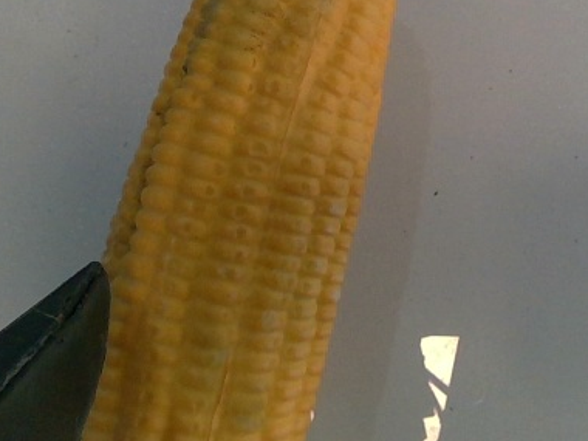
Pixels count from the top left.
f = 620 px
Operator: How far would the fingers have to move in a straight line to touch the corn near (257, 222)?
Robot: 0.021 m
